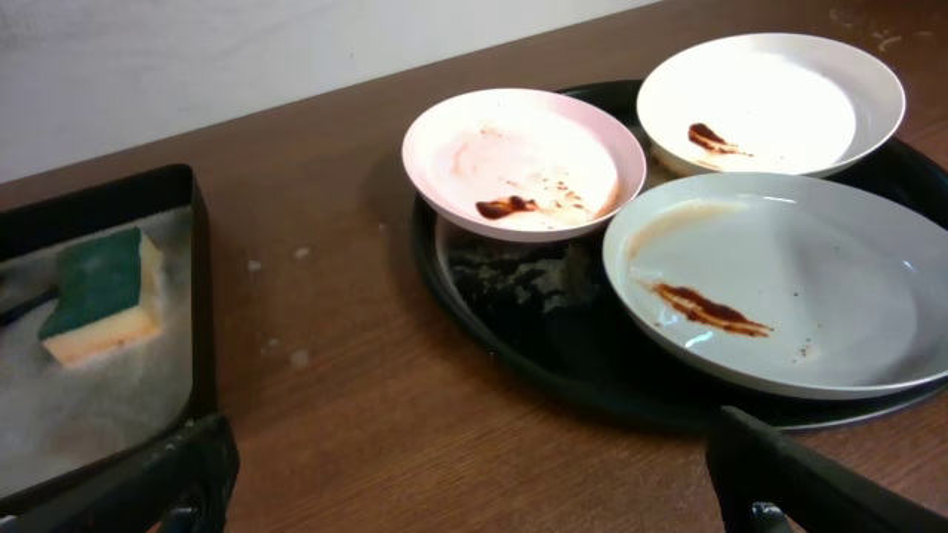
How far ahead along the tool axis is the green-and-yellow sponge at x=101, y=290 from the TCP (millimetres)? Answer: Approximately 195 millimetres.
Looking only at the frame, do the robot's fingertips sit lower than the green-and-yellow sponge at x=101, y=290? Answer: Yes.
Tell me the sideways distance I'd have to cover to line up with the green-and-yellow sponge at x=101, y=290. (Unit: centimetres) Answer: Left by 23.8 centimetres.
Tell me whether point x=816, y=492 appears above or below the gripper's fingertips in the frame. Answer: Below.
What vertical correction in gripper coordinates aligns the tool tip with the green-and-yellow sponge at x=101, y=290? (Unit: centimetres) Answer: Down by 7.5 centimetres.
